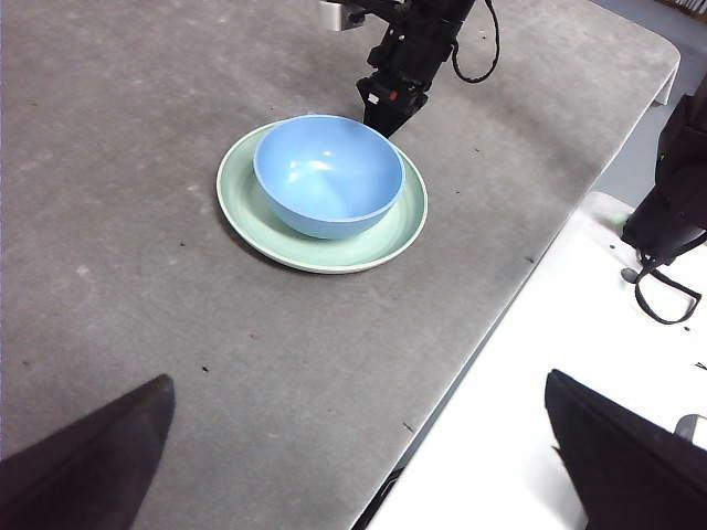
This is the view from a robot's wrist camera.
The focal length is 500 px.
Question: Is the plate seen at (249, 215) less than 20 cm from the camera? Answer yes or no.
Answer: no

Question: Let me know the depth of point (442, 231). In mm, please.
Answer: approx. 503 mm

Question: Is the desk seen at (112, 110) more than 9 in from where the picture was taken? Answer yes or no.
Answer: yes

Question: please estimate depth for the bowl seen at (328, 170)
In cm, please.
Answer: approx. 50.5 cm

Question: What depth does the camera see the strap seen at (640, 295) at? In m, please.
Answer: approx. 0.484 m

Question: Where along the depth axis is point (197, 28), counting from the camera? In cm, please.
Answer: approx. 64.4 cm

